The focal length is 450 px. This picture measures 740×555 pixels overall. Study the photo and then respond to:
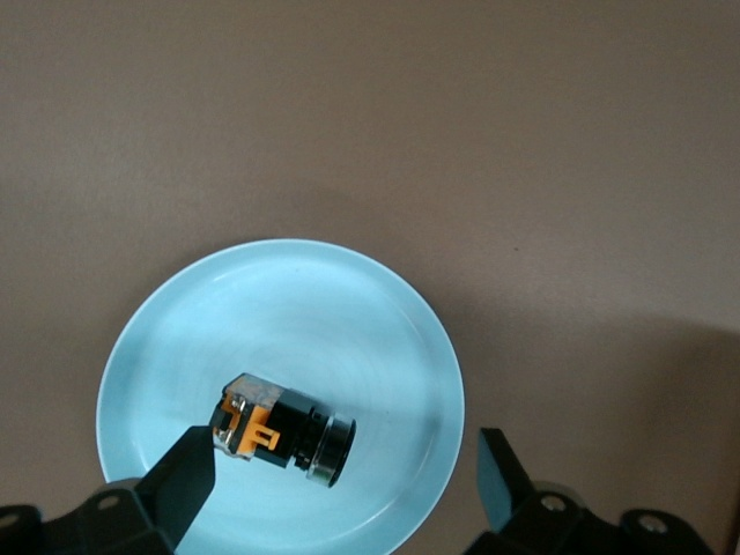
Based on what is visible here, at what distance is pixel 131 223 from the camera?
23.0 centimetres

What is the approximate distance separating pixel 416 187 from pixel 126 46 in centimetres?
16.5

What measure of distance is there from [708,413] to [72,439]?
384mm

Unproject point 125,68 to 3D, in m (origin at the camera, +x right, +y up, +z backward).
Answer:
(-0.126, 0.108, -0.225)

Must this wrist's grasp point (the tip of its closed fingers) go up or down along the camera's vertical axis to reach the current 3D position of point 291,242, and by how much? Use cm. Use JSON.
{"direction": "up", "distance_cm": 8.2}

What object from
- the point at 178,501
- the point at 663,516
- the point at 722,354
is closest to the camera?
the point at 663,516

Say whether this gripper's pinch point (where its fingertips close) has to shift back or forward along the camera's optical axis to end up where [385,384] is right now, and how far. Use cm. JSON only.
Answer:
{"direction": "forward", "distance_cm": 8.7}

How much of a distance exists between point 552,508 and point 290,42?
24.0 centimetres

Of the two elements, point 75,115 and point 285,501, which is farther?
point 285,501

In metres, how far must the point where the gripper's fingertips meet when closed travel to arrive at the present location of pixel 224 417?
0.074

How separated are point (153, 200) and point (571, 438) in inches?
11.04

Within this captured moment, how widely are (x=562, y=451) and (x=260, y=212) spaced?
0.232 m

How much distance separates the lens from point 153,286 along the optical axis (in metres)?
0.234

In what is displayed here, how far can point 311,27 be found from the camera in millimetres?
238

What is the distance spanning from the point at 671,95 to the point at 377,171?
7.56 inches

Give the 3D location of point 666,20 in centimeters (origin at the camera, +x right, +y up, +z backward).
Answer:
(17.9, 16.0, -27.1)

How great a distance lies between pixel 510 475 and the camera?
11.7cm

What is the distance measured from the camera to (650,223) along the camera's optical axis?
278mm

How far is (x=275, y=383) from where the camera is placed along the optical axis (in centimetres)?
24.4

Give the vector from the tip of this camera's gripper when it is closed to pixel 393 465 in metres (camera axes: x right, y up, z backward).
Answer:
(0.022, -0.041, -0.088)

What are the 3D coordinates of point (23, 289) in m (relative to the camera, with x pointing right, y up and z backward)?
(-0.176, -0.004, -0.223)

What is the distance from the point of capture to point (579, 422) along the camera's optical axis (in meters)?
0.279

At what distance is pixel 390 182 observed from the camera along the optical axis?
0.250 metres

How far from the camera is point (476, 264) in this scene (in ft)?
0.858

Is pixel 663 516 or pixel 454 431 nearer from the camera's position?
pixel 663 516

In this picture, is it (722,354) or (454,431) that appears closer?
(454,431)

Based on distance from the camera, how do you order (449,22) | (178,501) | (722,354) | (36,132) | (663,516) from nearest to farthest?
(663,516) < (178,501) < (36,132) < (449,22) < (722,354)
